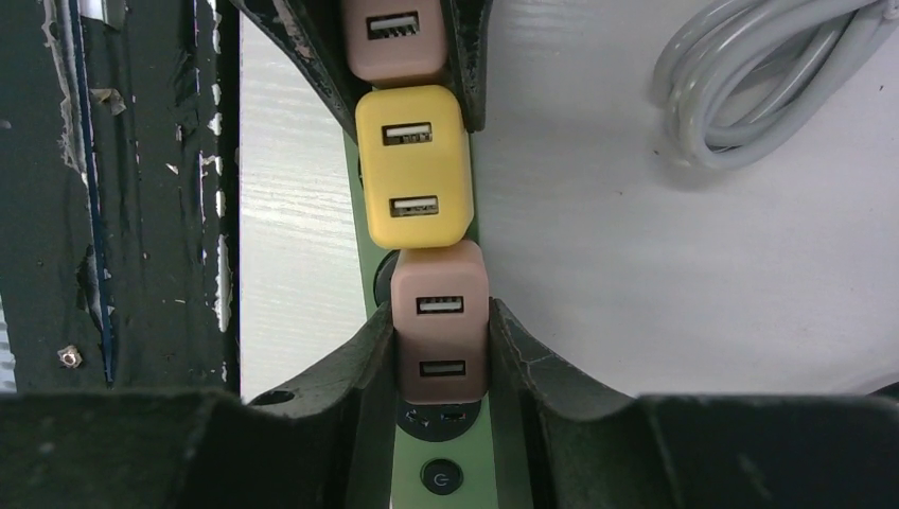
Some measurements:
Is it correct to say that the pink USB plug seen at (438, 286) sits farther from the camera than the green strip seen at (470, 450)?
No.
Suppose a haze effect is added that grows stronger toward the bottom of the picture; which of the yellow plug seen at (413, 138) or the pink USB plug seen at (438, 286) looks hazier?
The pink USB plug.
Suppose the yellow plug seen at (413, 138) and the green strip seen at (470, 450) were aligned directly in front of the lens, one behind the other. Which would hide the other, the yellow plug seen at (413, 138) or the green strip seen at (470, 450)?
The yellow plug.
